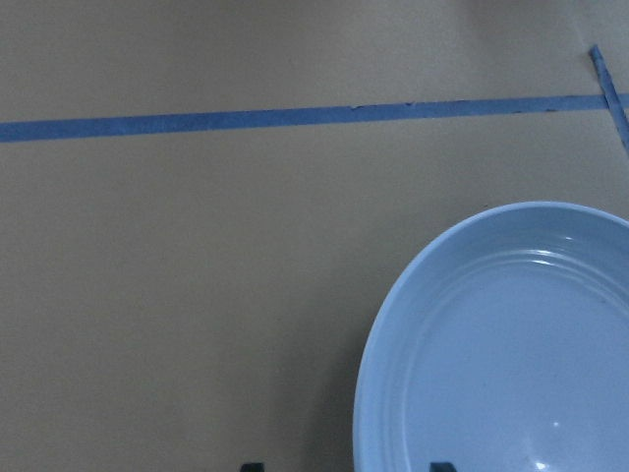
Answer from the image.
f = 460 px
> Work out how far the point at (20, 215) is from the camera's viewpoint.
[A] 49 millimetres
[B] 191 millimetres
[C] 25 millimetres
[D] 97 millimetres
B
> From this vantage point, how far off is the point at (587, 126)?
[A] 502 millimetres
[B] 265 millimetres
B
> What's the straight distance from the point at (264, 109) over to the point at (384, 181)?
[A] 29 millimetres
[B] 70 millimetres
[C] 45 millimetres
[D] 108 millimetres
B
